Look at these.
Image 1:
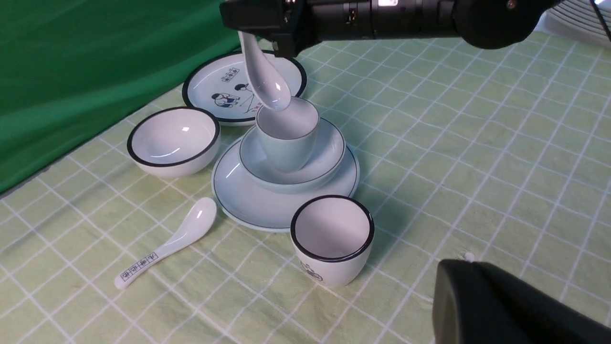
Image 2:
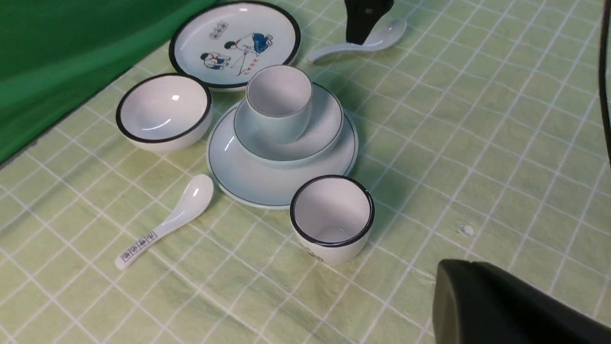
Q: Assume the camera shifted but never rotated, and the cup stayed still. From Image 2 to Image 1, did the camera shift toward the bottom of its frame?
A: no
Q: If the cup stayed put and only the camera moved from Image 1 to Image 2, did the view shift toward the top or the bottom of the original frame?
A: the bottom
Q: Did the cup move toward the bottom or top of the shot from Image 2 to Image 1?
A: bottom
